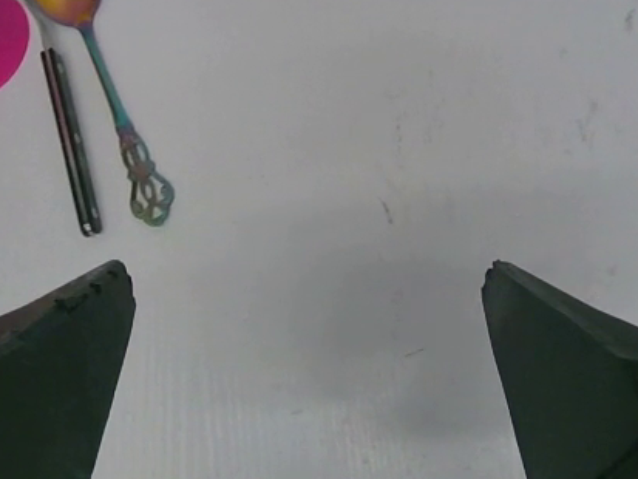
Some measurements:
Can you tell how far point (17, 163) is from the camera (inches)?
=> 13.8 in.
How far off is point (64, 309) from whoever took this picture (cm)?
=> 10.9 cm.
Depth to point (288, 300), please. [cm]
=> 30.4 cm.
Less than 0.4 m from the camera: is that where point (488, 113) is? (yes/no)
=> Yes.
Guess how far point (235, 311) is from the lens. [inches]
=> 12.1 in.
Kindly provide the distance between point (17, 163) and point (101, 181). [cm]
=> 5.9 cm.
